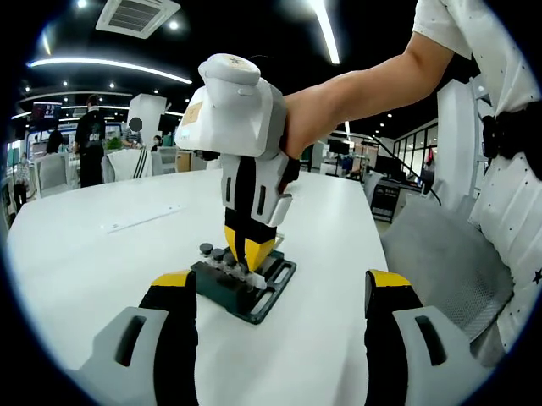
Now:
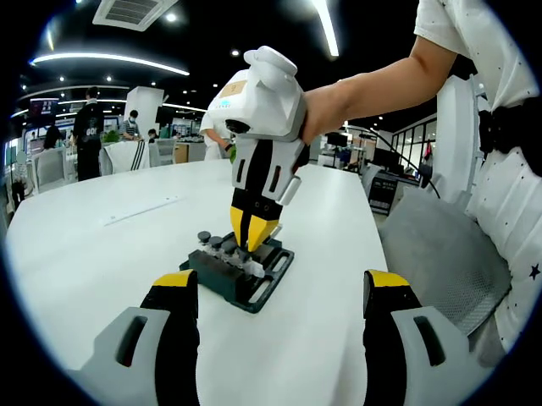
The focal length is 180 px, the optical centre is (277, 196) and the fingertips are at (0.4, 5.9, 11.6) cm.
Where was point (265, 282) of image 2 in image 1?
[267, 293]
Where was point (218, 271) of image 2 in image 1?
[220, 282]
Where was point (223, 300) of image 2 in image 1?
[225, 311]
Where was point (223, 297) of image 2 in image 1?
[225, 308]
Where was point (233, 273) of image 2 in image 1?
[235, 285]
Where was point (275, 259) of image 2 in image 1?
[277, 270]
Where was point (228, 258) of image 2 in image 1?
[230, 270]
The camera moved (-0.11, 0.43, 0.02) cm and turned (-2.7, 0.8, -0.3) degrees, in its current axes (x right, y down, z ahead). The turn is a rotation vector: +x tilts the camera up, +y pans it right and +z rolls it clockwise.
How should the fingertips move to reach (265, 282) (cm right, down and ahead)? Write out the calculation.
Match in image 1: (267, 293)
Lens distortion: small
Corrected for the turn = (267, 293) rotated by (2.7, -0.8, 0.3) degrees = (264, 282)
Parallax in x = 264 - 265 = -1 px, too small to triangulate
Estimated depth ≈ 24.0 cm
Right of the camera ≈ -1.7 cm
Down from the camera ≈ 12.5 cm
Offset = (right, down, depth) - fingertips = (-1.7, 12.5, 24.0) - (0.4, 5.9, 11.6) = (-2.1, 6.6, 12.4) cm
Between the fingers? no
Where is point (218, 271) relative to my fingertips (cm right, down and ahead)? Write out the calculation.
Match in image 1: (220, 282)
Lens distortion: too large to triangulate
Estimated depth ≈ 19.1 cm
Right of the camera ≈ -6.9 cm
Down from the camera ≈ 8.8 cm
Offset = (right, down, depth) - fingertips = (-6.9, 8.8, 19.1) - (0.4, 5.9, 11.6) = (-7.3, 2.9, 7.5) cm
Between the fingers? no
